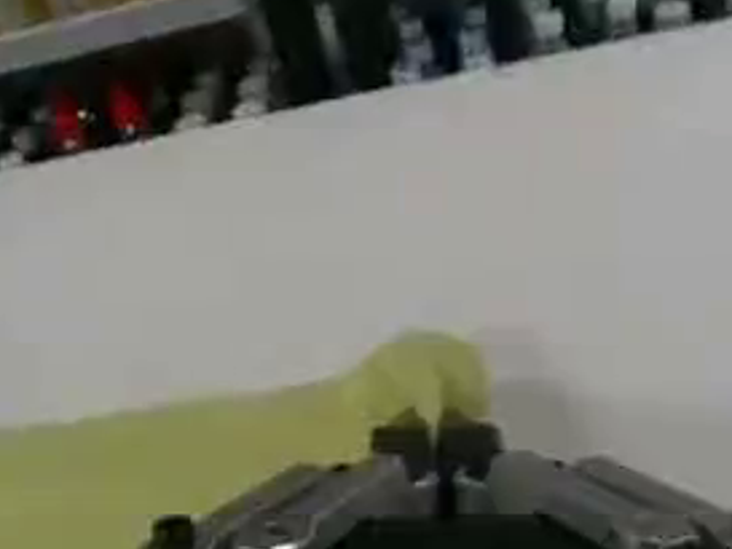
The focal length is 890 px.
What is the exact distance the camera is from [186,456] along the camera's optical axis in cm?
27.8

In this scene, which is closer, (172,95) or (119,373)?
(119,373)

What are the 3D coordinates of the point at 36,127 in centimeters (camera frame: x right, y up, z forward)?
(-40.7, 18.3, 111.7)

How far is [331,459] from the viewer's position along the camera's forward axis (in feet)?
0.844

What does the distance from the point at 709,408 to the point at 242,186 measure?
24.0 centimetres

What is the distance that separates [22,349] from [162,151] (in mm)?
147

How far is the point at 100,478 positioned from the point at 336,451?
0.078 meters

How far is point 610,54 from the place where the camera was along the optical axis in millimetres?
423

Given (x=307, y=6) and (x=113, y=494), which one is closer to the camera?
(x=113, y=494)

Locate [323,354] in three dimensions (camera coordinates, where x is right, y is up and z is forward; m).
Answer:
(-0.014, -0.027, 0.299)

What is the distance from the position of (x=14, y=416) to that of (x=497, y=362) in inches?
6.61

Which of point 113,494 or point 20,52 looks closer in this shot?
point 113,494

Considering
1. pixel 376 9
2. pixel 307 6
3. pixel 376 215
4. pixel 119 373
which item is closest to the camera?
pixel 119 373

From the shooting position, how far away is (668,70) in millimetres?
396

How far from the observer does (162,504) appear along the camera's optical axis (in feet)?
0.871

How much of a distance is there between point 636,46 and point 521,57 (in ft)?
1.869

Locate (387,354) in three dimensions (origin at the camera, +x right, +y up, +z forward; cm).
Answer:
(0.7, -2.5, 28.2)

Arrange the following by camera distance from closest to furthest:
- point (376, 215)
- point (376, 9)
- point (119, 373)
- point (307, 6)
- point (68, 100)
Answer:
1. point (119, 373)
2. point (376, 215)
3. point (307, 6)
4. point (376, 9)
5. point (68, 100)

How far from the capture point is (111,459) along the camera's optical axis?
0.937 feet

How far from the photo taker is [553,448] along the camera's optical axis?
241 mm

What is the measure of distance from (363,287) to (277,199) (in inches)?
3.45

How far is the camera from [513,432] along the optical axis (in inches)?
9.83

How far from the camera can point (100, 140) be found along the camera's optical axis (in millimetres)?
1063
